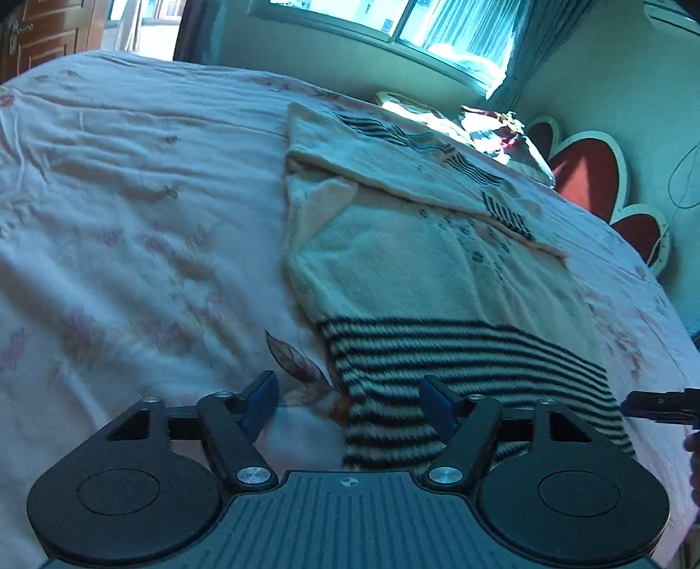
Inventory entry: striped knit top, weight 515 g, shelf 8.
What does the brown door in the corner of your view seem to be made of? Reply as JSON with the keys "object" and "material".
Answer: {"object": "door", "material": "wood"}
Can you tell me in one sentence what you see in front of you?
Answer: A cream sweater with dark stripes lies on a bed covered with a floral sheet, with a red headboard and a curtained window behind it.
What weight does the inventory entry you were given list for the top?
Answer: 515 g
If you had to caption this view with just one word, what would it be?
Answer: Bedroom
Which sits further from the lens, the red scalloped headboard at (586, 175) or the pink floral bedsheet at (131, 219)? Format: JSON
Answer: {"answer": "red scalloped headboard"}
